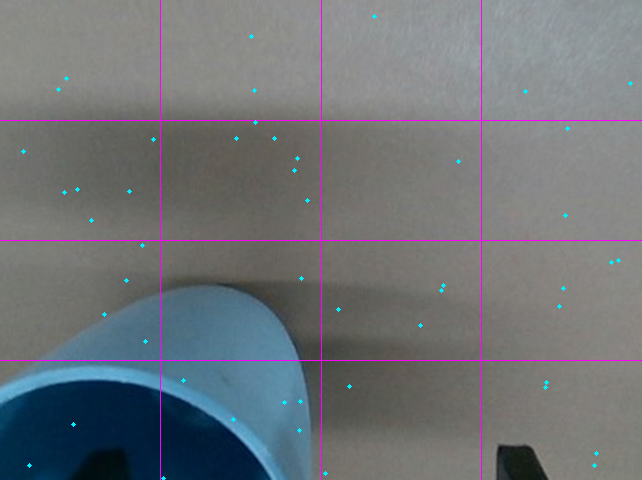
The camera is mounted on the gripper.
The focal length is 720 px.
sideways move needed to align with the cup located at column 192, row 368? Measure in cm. left by 2.4 cm
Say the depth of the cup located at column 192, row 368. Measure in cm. 14.8 cm
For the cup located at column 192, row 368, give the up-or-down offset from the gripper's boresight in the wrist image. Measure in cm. up by 2.8 cm
